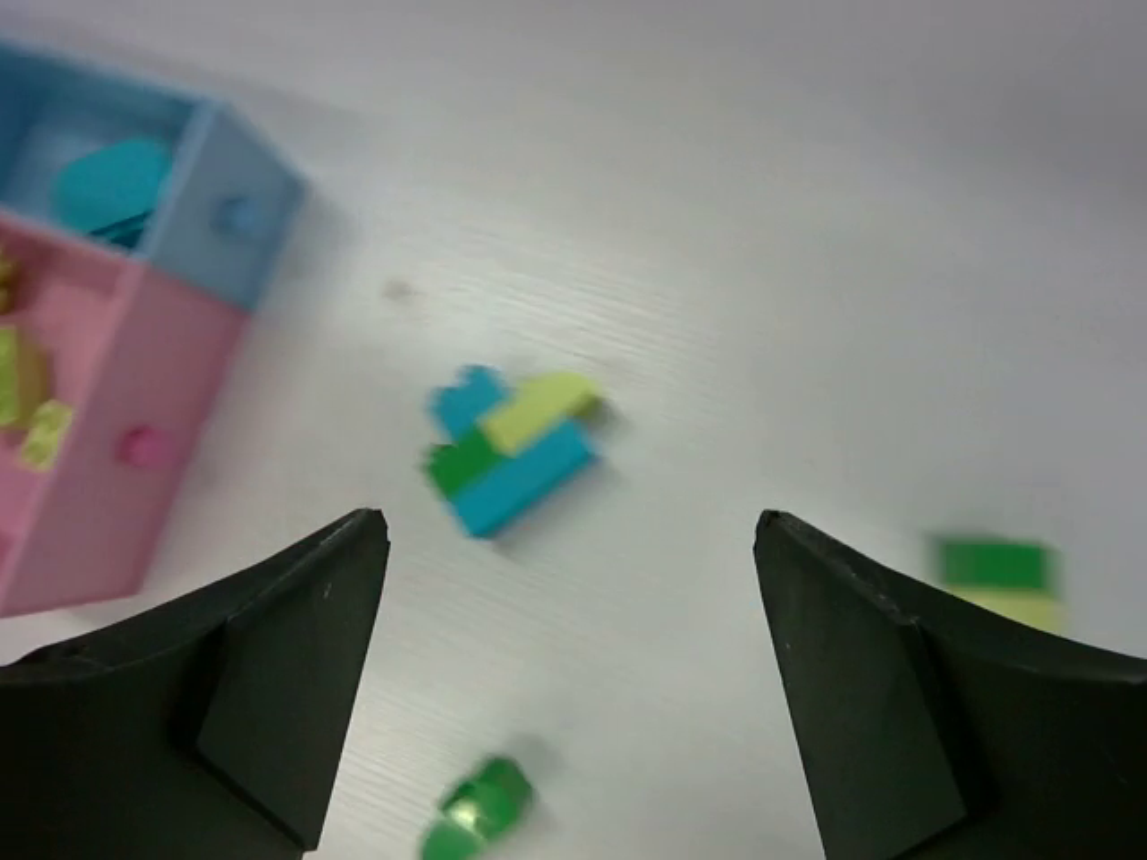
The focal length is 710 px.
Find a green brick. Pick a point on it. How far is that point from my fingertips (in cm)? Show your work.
Where the fingertips would meet: pixel (567, 526), depth: about 14.9 cm
Green brick: pixel (456, 464), depth: about 29.2 cm
Forward = object depth - fingertip depth = 29.2 - 14.9 = 14.3 cm
Right of the fingertips: about -4.6 cm
Down from the fingertips: about -0.5 cm
Distance = sqrt(forward^2 + right^2 + down^2) = sqrt(14.3^2 + (-4.6)^2 + (-0.5)^2) = 15.0 cm
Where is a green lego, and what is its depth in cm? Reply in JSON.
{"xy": [488, 805], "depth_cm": 27.2}
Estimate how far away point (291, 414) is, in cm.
33.9
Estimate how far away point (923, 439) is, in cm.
29.6
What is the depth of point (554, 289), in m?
0.33
